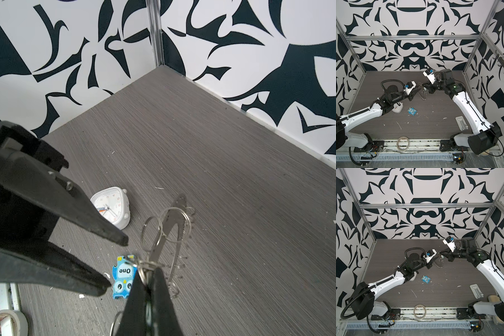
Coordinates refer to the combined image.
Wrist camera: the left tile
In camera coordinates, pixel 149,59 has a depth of 81 centimetres.
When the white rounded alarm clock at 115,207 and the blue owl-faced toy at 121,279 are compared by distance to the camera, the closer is the blue owl-faced toy.
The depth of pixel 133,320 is 6 centimetres.
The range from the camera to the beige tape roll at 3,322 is 33 centimetres.
